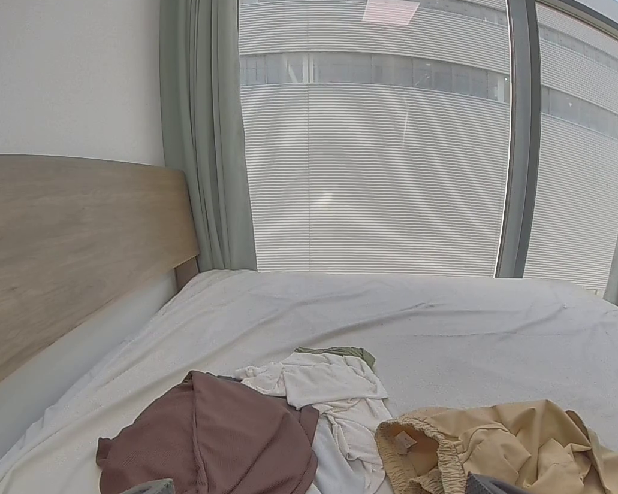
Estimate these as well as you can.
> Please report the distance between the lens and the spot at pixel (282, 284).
121.0 centimeters
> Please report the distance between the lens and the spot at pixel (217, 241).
140.6 centimeters
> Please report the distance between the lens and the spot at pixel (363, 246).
155.8 centimeters
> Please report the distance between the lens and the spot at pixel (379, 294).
110.2 centimeters
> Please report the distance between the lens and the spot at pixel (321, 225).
155.3 centimeters
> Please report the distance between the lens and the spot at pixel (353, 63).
144.0 centimeters
